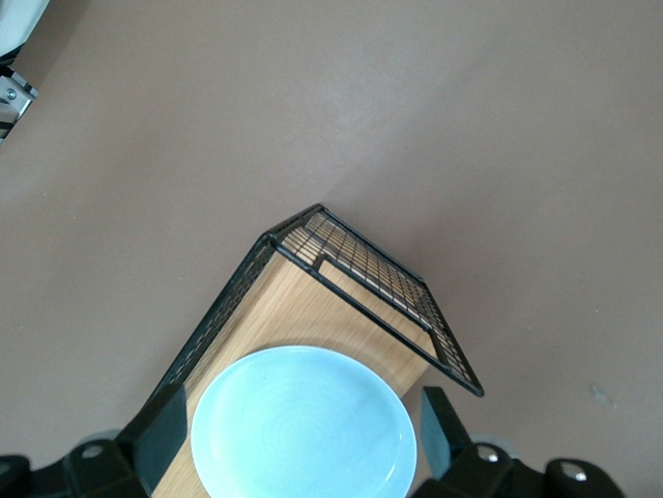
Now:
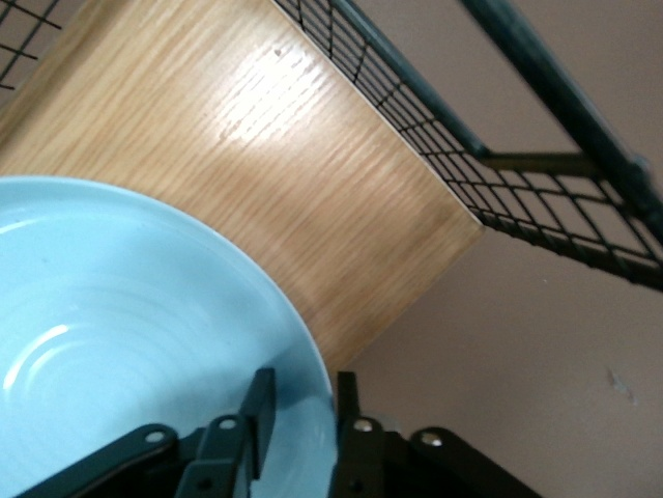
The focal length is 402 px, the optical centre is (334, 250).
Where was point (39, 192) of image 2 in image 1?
[257, 351]
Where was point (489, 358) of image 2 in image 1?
[498, 383]
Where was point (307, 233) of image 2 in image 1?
[366, 350]
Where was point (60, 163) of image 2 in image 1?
[256, 332]
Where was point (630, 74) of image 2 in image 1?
[563, 190]
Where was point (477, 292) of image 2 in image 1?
[482, 340]
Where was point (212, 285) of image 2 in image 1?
[327, 379]
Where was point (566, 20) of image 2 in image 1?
[512, 164]
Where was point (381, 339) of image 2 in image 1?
[421, 377]
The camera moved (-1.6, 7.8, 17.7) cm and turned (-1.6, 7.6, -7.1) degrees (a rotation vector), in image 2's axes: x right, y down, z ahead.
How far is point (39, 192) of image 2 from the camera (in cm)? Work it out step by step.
In image 1: (257, 351)
Lens distortion: small
Corrected for the turn = (257, 351) rotated by (1.6, -7.6, 7.1) degrees = (189, 329)
Parallax in x = 189 - 39 = 150 px
Pixels from centre = 189 - 334 = -145 px
Depth = (focal length * move right - pixels from centre * move ahead) / parallax = (402 * (-1.6) - (-145) * 17.7) / 150 = (-643.2 - (-2566.5)) / 150 = 1923.3 / 150 = 12.8 cm
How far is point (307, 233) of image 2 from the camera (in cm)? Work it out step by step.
In image 1: (366, 350)
Lens distortion: small
Corrected for the turn = (366, 350) rotated by (1.6, -7.6, 7.1) degrees = (301, 338)
Parallax in y = 338 - 233 = 105 px
Pixels from centre = 338 - 250 = 88 px
Depth = (focal length * move down - pixels from centre * move ahead) / parallax = (402 * 7.8 - 88 * 17.7) / 105 = (3135.6 - 1557.6) / 105 = 1578 / 105 = 15.0 cm
